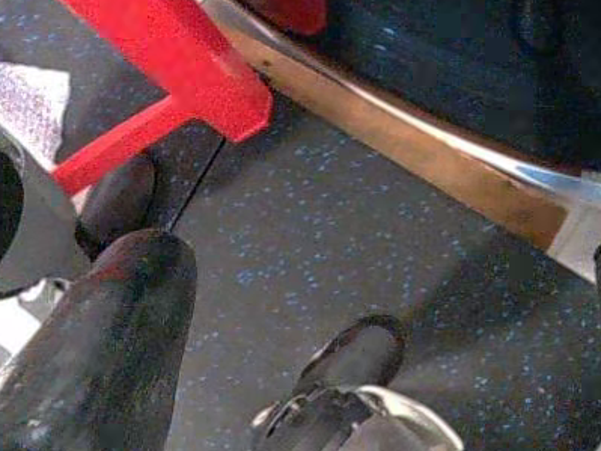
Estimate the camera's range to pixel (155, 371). 0.073m.
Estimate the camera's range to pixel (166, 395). 0.078m.
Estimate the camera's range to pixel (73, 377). 0.061m.
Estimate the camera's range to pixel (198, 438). 0.623m.
